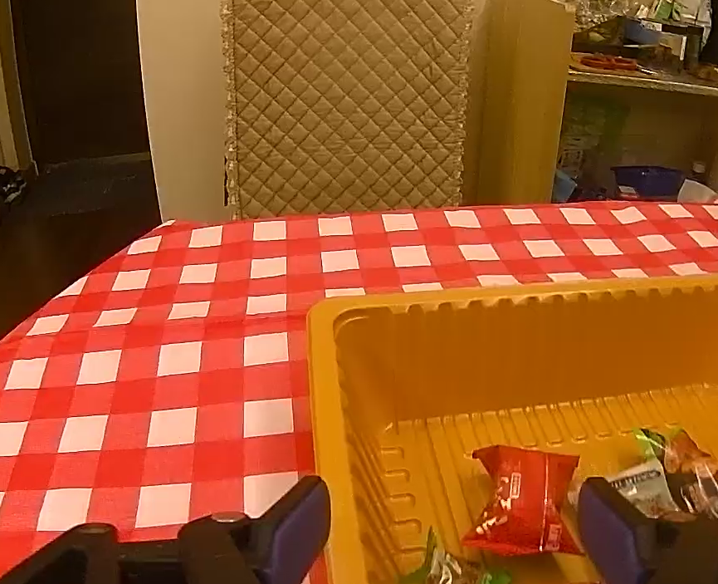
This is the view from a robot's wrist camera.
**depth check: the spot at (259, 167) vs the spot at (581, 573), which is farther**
Probably the spot at (259, 167).

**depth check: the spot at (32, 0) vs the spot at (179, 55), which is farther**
Probably the spot at (32, 0).

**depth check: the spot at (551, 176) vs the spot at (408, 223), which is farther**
Probably the spot at (551, 176).

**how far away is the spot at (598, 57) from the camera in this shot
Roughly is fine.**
Close to 93 cm.

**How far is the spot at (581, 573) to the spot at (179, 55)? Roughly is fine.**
Around 125 cm, point to point.

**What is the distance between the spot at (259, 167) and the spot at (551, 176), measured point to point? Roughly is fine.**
My estimate is 51 cm.

